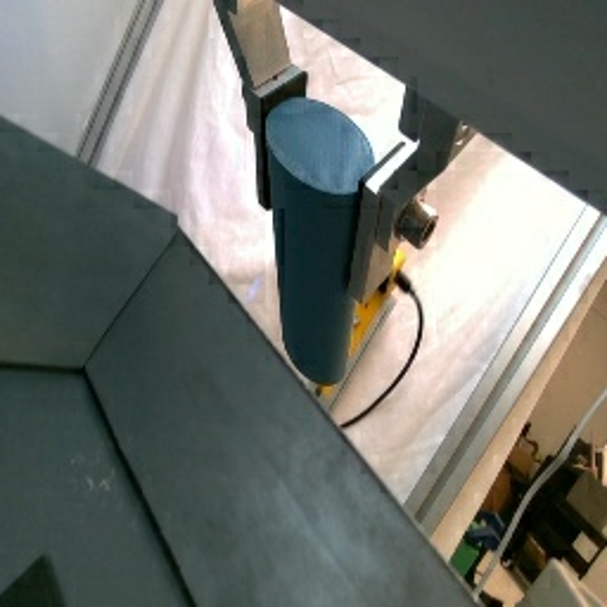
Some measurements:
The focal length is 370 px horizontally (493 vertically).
From where this photo was taken, how far away is the spot at pixel column 309, row 212 in centimeters?
11.7
Given the spot at pixel column 480, row 390 and the spot at pixel column 100, row 110, return the one closer to the camera.
spot at pixel column 480, row 390
Straight-line distance, the spot at pixel column 309, row 212 to the spot at pixel column 304, row 39 in centimeters?
65.6
Okay, the spot at pixel column 446, row 240 versus the spot at pixel column 304, row 39: which one's closer to the camera?
spot at pixel column 446, row 240
Camera-to-spot at pixel column 285, row 60 range in centimeters?
13.2
